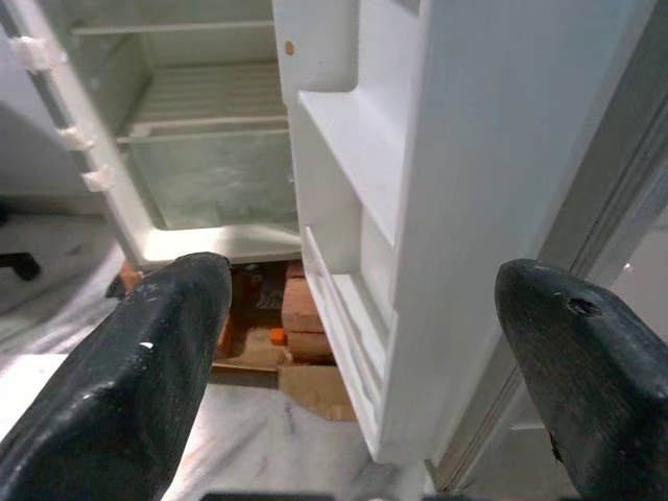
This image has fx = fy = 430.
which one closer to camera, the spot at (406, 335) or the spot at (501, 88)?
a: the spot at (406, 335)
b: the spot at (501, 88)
b: the spot at (501, 88)
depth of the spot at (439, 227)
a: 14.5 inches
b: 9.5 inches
b: 9.5 inches
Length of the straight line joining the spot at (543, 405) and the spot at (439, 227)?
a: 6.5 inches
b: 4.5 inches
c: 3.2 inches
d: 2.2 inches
a: 6.5 inches
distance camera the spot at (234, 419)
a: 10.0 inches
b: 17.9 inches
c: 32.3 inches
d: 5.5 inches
c: 32.3 inches
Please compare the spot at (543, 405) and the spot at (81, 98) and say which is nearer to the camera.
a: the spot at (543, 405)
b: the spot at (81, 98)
a: the spot at (543, 405)
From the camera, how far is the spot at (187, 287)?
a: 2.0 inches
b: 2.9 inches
b: 2.9 inches
